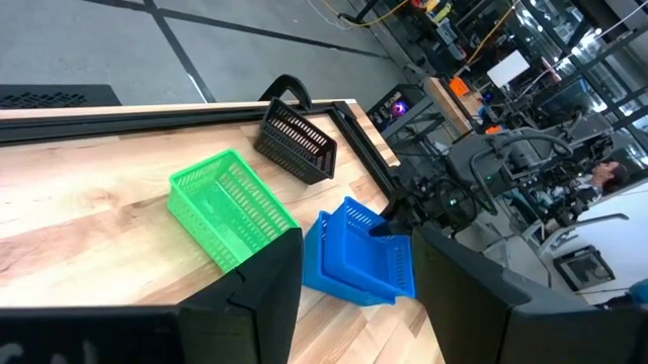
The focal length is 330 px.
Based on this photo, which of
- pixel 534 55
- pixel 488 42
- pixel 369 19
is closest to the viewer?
pixel 534 55

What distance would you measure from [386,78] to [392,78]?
236 mm

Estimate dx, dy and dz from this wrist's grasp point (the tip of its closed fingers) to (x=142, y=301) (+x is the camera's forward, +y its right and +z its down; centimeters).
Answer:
(22.3, -19.9, 10.0)

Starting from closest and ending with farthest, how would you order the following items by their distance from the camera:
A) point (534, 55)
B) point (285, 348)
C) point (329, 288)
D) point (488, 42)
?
point (285, 348) < point (329, 288) < point (534, 55) < point (488, 42)

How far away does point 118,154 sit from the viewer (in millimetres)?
399

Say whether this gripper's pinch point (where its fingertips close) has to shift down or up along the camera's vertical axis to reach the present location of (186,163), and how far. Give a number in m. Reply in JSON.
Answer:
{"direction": "up", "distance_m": 0.050}

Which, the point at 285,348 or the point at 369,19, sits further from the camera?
the point at 369,19

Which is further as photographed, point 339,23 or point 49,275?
point 339,23

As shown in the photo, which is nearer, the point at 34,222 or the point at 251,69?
the point at 34,222

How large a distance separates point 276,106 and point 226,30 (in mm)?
2065

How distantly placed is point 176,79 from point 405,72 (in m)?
4.098

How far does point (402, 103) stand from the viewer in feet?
9.221

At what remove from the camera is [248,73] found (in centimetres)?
224.2

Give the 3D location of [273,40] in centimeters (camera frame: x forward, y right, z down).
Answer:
(275.5, -44.9, -122.1)

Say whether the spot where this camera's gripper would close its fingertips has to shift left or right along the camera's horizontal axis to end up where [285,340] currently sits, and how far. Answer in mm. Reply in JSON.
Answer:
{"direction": "left", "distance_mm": 21}

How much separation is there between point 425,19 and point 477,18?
25.74 inches

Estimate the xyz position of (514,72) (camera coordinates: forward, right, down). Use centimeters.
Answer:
(274.5, 158.5, -95.8)

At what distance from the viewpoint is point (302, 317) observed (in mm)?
453

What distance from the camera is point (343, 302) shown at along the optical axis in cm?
52.2

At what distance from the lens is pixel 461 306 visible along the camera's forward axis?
74 mm

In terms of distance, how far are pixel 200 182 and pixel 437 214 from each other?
33.2 cm

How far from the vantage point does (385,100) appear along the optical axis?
2817 mm

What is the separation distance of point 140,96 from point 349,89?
218.4 centimetres

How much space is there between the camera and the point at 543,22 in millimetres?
3914

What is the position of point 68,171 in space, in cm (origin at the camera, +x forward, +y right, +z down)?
(35.0, -27.9, -1.5)

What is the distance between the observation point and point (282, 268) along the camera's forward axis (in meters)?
0.077

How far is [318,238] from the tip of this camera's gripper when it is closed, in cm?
36.3
